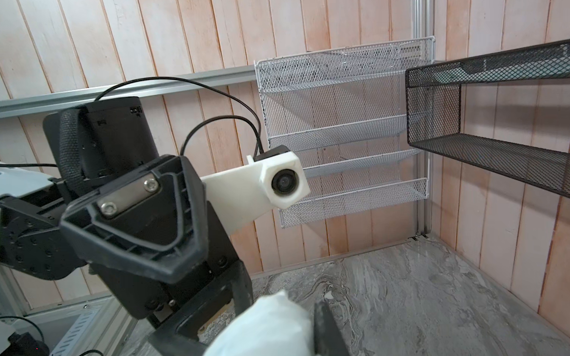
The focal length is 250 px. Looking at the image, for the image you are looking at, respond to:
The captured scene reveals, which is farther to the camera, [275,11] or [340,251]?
[340,251]

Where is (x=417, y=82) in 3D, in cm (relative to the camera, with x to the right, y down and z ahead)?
(23.9, -16.0, 43.7)

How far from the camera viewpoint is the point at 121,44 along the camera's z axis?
0.52 metres

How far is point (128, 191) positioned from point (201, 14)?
51.5 cm

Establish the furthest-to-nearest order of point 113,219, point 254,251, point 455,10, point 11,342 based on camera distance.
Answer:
1. point 254,251
2. point 455,10
3. point 11,342
4. point 113,219

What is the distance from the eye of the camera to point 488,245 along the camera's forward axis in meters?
0.49

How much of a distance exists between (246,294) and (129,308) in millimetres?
60

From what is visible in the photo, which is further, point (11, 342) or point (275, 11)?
point (275, 11)

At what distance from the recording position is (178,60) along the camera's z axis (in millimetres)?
534

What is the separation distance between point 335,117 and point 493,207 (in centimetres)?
35.0

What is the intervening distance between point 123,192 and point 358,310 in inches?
18.05

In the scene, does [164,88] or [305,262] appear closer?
[164,88]

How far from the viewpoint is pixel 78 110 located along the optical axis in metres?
0.15

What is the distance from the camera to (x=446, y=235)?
59.7cm

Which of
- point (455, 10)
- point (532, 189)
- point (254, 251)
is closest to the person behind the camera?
point (532, 189)

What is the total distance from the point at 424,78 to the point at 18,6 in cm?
73.9

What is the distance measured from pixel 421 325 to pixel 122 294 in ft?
1.47

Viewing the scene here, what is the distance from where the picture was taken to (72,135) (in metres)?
0.15

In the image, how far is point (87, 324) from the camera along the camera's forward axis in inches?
22.13

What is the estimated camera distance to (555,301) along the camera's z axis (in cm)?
37.8

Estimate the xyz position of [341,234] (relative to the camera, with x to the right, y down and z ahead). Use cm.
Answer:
(14.7, 13.7, 65.1)

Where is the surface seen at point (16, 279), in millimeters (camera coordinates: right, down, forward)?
(-608, 216, 618)

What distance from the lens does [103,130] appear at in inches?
6.27
